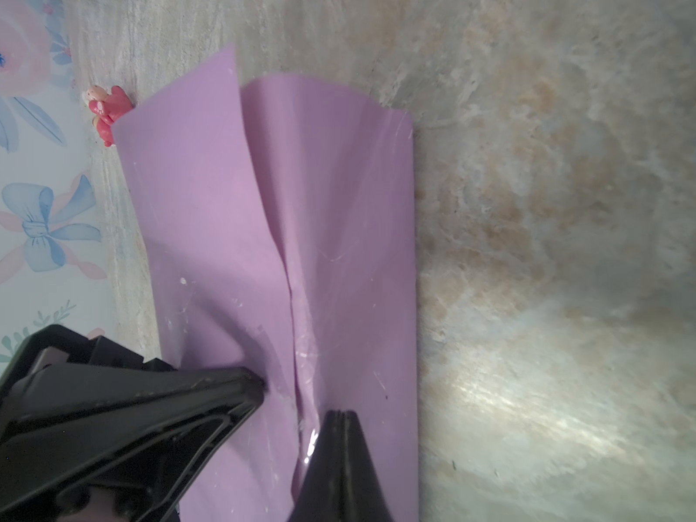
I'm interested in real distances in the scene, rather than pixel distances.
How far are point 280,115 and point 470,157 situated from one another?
0.284 ft

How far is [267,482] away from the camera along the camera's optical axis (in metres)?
0.120

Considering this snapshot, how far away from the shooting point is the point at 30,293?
494 millimetres

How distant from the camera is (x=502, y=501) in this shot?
140 mm

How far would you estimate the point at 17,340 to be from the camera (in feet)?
1.597

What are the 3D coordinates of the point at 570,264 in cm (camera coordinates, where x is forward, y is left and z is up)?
(11.1, -8.3, -0.1)

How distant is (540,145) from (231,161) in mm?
110

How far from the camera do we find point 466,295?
0.136 m

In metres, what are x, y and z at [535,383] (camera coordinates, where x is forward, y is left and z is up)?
(0.124, -0.078, -0.048)

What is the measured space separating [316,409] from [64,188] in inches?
26.90

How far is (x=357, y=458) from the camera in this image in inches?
2.82

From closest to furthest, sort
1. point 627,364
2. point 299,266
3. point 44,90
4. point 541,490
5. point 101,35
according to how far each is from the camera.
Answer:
point 299,266 < point 627,364 < point 541,490 < point 101,35 < point 44,90

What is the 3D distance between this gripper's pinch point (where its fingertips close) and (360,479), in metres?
0.030

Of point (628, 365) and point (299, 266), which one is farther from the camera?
point (628, 365)

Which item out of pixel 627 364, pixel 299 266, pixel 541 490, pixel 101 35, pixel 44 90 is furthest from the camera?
pixel 44 90

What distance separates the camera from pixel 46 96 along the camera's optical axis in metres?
0.495

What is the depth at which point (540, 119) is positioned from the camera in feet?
0.361

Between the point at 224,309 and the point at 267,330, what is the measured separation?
2.7 centimetres

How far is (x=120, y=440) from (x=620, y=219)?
0.586 feet

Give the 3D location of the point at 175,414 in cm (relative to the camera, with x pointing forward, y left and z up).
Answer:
(9.8, 5.9, -4.9)

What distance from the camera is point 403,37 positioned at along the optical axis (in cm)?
13.6

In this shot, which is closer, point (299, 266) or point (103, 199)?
point (299, 266)

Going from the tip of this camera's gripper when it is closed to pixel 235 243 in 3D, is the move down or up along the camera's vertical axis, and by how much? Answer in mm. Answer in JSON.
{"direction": "up", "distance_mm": 56}

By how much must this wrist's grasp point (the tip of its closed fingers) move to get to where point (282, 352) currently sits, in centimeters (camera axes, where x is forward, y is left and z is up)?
(0.3, 1.9, 2.2)

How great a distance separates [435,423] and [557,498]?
5.4 centimetres

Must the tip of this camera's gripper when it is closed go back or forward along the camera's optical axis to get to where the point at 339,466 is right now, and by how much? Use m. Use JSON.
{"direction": "back", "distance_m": 0.025}
